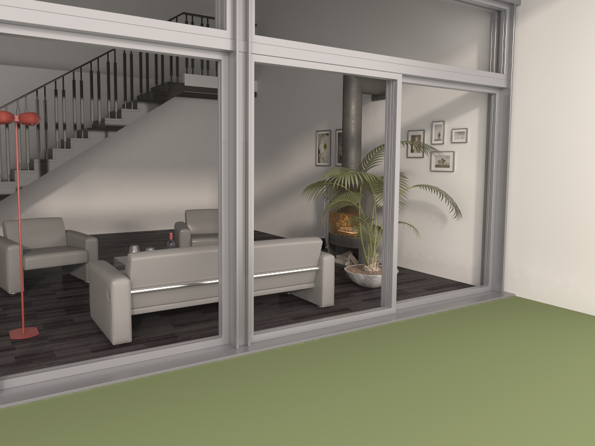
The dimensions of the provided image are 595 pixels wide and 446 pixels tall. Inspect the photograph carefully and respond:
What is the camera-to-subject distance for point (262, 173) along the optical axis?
10171 mm

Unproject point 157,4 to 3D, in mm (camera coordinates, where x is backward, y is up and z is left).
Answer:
(-11040, 4263, 3009)

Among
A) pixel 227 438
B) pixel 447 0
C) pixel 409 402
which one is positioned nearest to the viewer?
pixel 227 438

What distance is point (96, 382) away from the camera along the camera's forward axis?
327cm

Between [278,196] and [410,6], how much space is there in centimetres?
428

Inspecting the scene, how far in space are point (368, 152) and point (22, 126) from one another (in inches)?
237

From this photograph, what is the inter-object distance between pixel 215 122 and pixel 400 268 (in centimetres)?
568

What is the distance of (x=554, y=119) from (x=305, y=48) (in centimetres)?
274

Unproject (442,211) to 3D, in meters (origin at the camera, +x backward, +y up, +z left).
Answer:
(-6.36, -0.10, -1.79)

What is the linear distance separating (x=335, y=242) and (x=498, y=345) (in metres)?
3.21

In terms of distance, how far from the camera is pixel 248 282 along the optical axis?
388cm

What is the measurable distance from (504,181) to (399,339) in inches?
92.4

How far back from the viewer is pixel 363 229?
5862mm

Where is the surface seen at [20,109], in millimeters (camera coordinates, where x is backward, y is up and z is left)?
(-8917, 1622, 4805)

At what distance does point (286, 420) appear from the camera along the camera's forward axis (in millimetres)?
2856

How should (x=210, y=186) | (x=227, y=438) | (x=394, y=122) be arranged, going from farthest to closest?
(x=210, y=186) → (x=394, y=122) → (x=227, y=438)

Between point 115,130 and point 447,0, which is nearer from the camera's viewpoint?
point 447,0

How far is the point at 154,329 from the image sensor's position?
14.3 ft

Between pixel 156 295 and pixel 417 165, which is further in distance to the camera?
pixel 417 165

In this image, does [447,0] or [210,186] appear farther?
[210,186]

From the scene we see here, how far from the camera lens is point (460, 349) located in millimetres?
3946

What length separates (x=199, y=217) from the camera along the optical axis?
7.35m

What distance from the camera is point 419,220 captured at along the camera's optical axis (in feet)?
22.0
